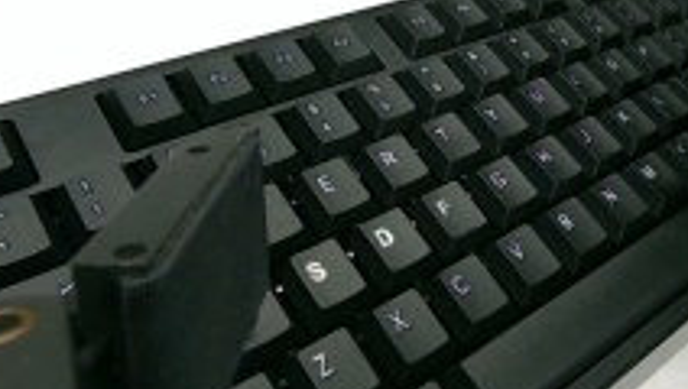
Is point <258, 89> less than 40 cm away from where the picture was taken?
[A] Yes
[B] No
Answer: [A] Yes
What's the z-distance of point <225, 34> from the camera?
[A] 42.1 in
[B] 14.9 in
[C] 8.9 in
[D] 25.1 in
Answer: [C] 8.9 in
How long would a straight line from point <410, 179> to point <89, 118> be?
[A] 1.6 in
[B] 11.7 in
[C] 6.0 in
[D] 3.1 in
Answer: [D] 3.1 in
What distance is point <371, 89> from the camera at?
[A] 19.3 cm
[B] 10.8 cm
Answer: [A] 19.3 cm
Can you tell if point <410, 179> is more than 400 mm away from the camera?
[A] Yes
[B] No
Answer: [B] No
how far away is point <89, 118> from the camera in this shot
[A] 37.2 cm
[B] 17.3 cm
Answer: [B] 17.3 cm
